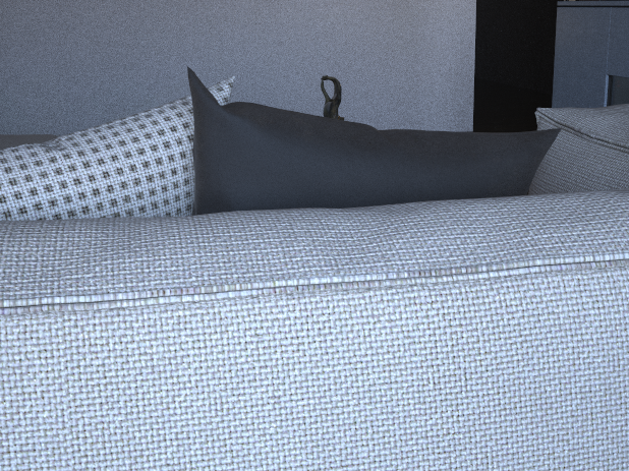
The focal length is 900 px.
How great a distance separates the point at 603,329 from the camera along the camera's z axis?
2.55ft

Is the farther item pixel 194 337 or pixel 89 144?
pixel 89 144

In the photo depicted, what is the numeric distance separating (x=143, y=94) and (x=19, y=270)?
5.15 m

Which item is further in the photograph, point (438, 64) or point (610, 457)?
point (438, 64)

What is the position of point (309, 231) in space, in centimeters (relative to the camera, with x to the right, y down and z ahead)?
(0, 0, 82)

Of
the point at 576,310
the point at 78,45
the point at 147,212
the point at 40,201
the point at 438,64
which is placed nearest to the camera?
the point at 576,310

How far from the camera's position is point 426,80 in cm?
602

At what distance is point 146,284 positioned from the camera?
737 mm

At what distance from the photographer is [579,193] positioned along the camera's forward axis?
3.00 ft

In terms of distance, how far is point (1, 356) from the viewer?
2.30 feet

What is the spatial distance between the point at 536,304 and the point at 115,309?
35cm

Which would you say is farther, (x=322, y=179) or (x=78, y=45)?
(x=78, y=45)

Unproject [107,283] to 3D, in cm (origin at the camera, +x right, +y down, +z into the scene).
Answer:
(-17, 4, 74)

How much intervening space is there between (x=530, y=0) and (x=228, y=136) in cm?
837

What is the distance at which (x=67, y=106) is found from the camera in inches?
224

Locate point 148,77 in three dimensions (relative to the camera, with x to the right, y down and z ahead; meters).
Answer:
(-1.03, -0.97, 5.73)

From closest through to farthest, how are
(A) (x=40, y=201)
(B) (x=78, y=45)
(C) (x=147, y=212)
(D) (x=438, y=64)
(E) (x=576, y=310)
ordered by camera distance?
(E) (x=576, y=310), (A) (x=40, y=201), (C) (x=147, y=212), (B) (x=78, y=45), (D) (x=438, y=64)

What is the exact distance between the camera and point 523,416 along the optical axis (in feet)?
2.51

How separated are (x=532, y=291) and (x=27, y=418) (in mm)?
427

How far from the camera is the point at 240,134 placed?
3.25 ft

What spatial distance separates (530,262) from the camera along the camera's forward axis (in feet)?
2.54

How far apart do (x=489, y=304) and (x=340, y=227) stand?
0.52 ft

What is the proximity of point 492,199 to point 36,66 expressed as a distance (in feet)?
16.9
